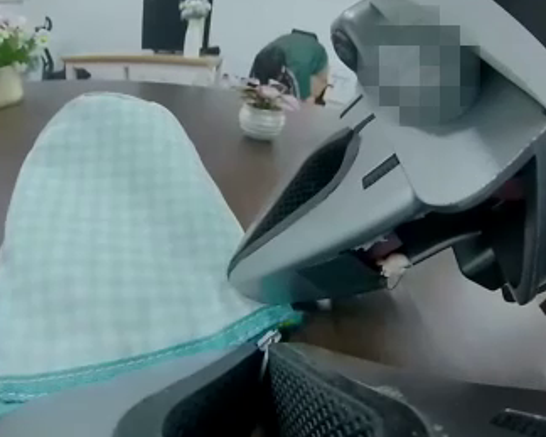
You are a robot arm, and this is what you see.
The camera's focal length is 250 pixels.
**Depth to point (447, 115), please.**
3.9 inches.

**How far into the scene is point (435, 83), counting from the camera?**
3.9 inches.

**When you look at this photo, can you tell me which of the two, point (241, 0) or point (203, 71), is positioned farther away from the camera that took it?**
Point (241, 0).

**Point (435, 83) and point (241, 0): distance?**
138.8 inches.

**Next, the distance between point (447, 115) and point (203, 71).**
65.6 inches.

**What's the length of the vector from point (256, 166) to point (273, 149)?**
2.6 inches.

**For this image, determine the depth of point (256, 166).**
11.4 inches.

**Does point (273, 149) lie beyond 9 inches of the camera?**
Yes.

